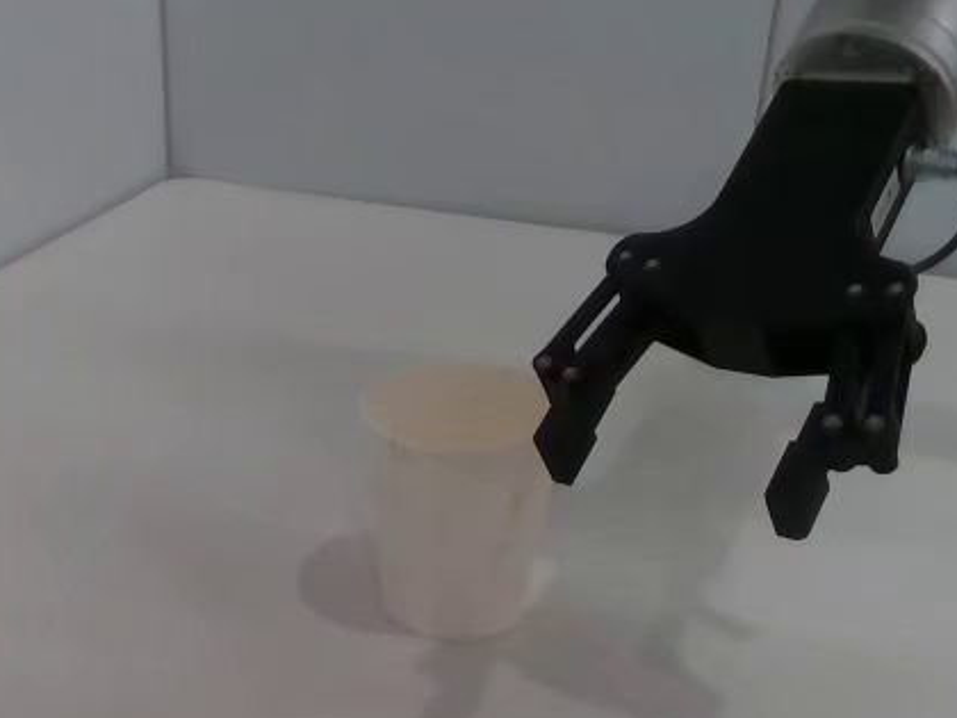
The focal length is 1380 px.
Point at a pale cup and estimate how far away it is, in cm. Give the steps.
Location: (456, 500)
Opposite edges: (449, 363), (474, 637)
Size in the image = sqrt((474 - 449)^2 + (637 - 363)^2) = 275 px
Actual size: about 9.8 cm
Distance from the camera = focal length * actual size / size in the image = 1380 * 9.8 / 275 = 49.2 cm
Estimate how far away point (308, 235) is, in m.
0.87
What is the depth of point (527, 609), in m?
0.51
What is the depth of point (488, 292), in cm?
79.5
